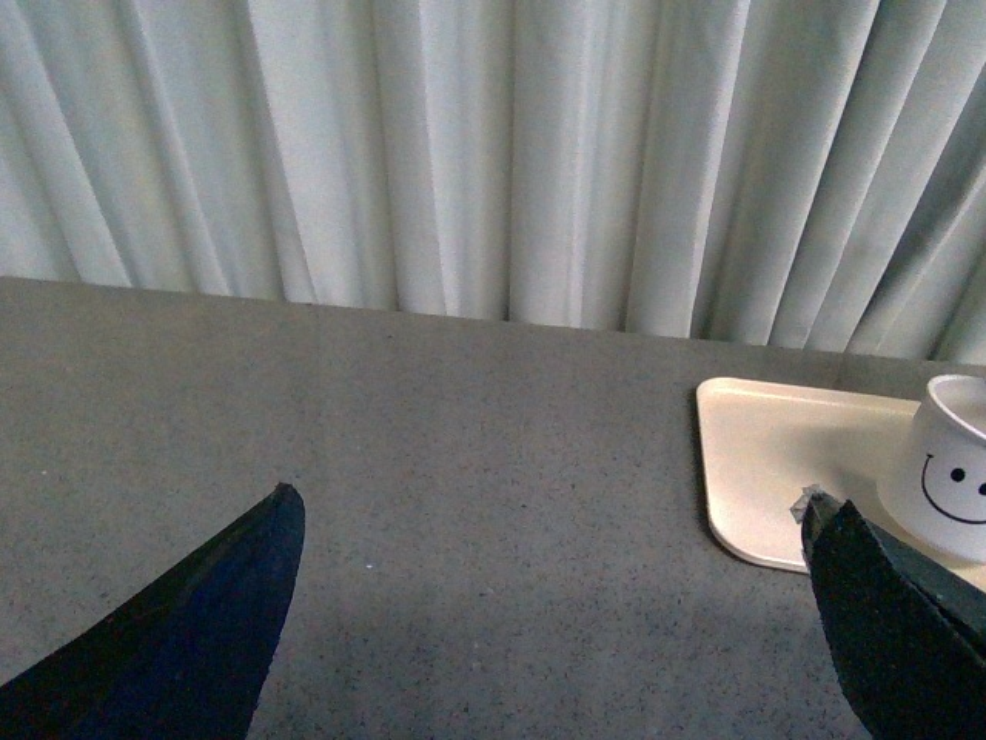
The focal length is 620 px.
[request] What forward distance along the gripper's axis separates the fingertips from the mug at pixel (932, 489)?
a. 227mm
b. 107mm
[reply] a.
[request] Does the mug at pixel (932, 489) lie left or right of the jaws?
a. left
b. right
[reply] b.
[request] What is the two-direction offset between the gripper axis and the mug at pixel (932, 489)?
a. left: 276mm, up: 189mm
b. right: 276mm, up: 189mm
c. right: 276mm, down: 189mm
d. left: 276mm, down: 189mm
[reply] c.
